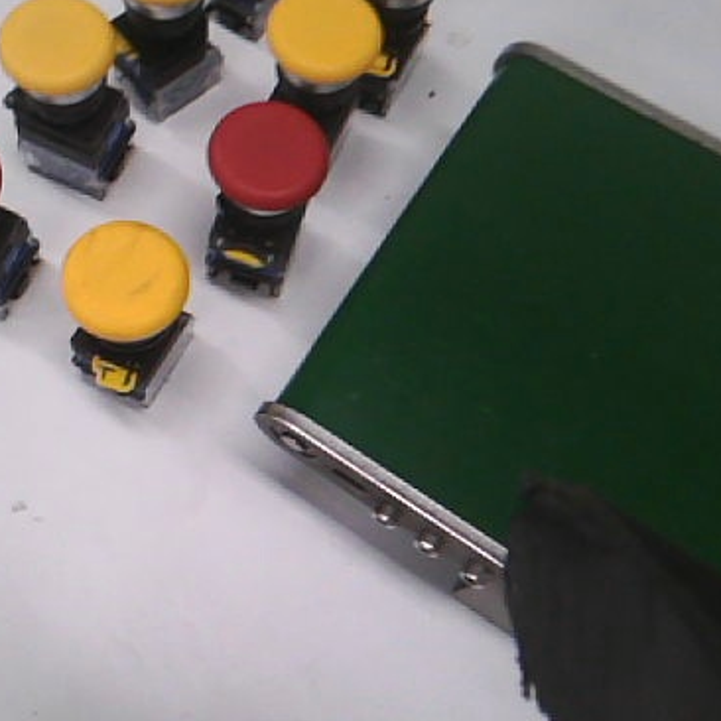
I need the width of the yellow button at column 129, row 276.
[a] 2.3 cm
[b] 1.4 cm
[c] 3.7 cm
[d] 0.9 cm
[c]
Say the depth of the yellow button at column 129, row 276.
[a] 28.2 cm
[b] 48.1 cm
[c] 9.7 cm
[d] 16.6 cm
[a]
